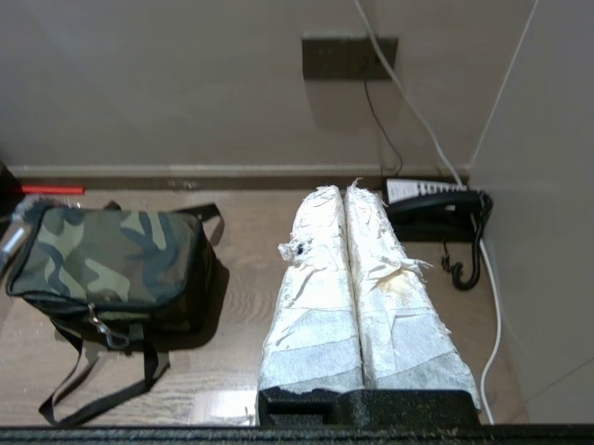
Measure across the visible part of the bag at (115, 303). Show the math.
Actual size: about 37.6 cm
Edge pixels: (115, 406), (116, 205)
Size in pixels = sqrt((116 - 115)^2 + (406 - 205)^2) = 201 px
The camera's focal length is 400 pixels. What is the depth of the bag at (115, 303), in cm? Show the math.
Depth = focal length * actual size / size in pixels = 400 * 37.6 / 201 = 74.8 cm
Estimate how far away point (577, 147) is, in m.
0.562
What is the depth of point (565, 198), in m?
0.591
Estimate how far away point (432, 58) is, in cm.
74.5
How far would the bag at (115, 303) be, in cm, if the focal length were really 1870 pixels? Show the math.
Depth = focal length * actual size / size in pixels = 1870 * 37.6 / 201 = 349.8 cm
